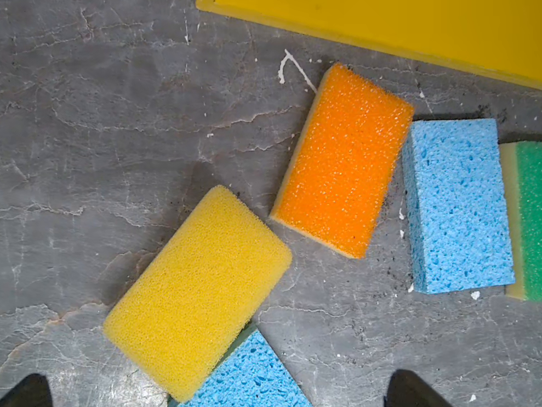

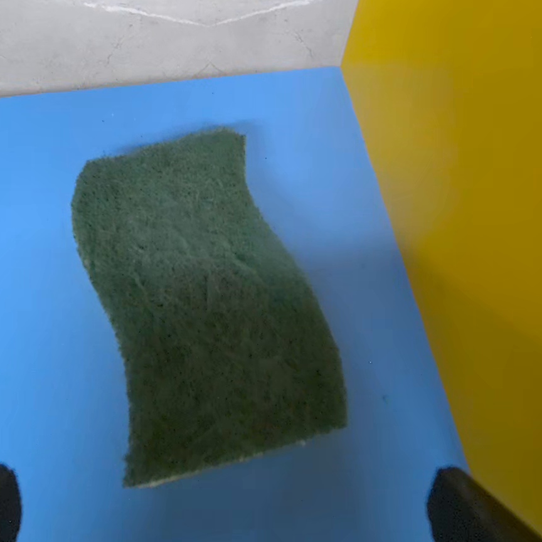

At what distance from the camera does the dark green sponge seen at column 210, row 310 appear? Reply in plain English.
The dark green sponge seen at column 210, row 310 sits about 138 mm away.

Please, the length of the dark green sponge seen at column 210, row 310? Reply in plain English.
It comes to about 111 mm.

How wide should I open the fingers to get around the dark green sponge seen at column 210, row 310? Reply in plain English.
roughly 65 mm

